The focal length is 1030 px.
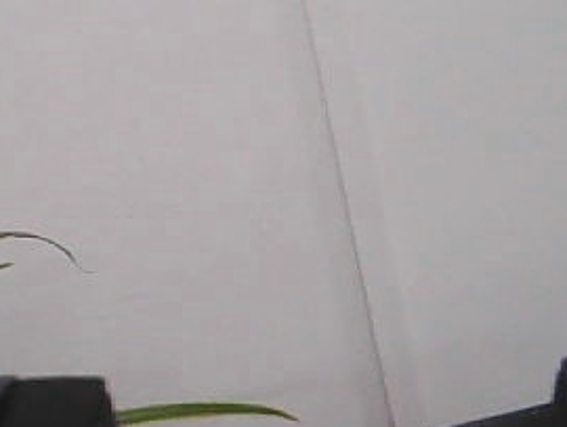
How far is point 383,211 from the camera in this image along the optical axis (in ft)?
2.60

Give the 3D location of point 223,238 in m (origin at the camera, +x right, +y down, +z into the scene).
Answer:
(-0.044, 0.019, 0.790)

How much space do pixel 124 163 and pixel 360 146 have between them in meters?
0.17

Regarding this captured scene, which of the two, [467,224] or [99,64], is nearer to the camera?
[99,64]

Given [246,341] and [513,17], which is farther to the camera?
[246,341]

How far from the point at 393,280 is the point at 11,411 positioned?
70.8 centimetres

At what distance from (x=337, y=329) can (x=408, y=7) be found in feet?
0.84

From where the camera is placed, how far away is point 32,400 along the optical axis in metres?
0.11

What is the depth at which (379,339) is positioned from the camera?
2.688 feet

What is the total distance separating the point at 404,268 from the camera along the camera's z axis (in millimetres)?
810

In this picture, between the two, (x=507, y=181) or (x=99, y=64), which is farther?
(x=507, y=181)

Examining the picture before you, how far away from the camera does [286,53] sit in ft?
2.47

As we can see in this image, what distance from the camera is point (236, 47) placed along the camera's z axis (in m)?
0.75

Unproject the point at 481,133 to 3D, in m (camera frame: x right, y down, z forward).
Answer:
(0.152, -0.061, 0.784)

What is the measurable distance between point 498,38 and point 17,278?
1.311 ft

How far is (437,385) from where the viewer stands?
84.0 cm

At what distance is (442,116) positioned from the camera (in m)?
0.78

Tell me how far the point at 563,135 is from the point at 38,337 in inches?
16.85

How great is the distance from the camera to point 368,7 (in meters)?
0.75

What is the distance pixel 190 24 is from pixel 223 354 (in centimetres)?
25.7

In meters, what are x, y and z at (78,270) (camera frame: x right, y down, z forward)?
(-0.152, 0.042, 0.787)
